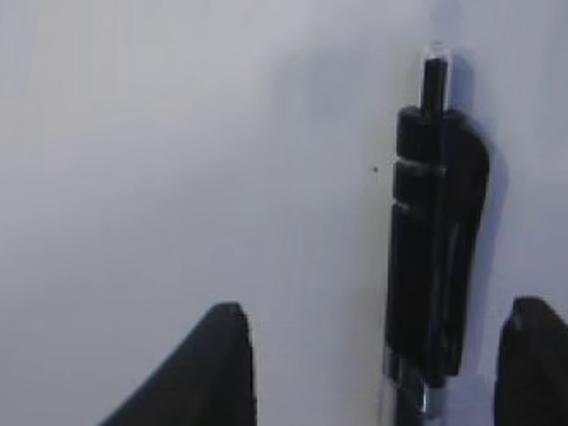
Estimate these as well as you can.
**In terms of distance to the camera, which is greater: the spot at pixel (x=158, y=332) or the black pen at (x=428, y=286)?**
spot at pixel (x=158, y=332)

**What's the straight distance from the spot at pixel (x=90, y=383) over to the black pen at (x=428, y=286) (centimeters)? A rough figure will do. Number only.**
7

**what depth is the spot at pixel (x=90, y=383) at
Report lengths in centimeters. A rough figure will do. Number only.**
18

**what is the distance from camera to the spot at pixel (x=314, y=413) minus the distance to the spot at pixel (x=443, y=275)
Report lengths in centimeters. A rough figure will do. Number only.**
2

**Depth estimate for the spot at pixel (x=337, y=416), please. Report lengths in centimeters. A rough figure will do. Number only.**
17

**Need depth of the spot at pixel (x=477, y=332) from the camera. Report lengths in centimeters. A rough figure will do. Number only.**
15

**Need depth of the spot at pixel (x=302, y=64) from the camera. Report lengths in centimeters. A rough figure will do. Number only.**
15

